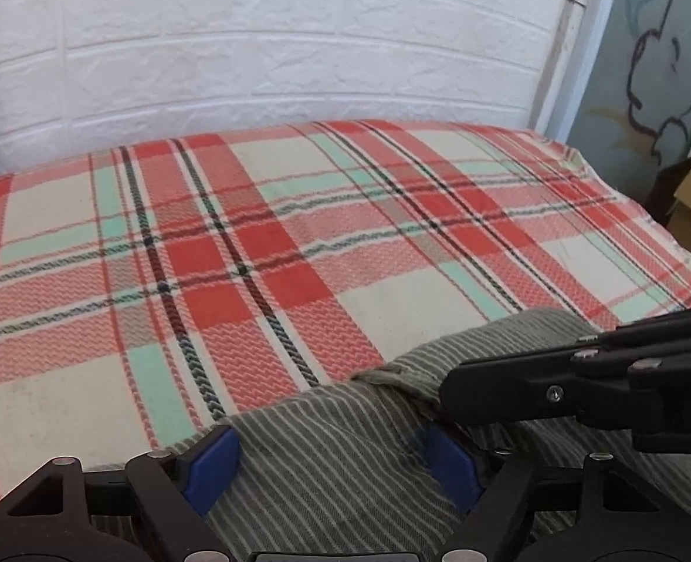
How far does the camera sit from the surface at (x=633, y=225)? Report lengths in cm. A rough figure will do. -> 43 cm
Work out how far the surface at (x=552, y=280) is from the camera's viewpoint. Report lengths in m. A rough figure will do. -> 0.32 m
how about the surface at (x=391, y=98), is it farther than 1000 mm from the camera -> nope
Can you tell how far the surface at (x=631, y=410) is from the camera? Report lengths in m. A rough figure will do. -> 0.08 m
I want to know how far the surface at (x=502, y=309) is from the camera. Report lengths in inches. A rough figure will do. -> 11 in
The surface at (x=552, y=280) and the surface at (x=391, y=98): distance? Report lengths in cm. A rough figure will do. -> 34 cm
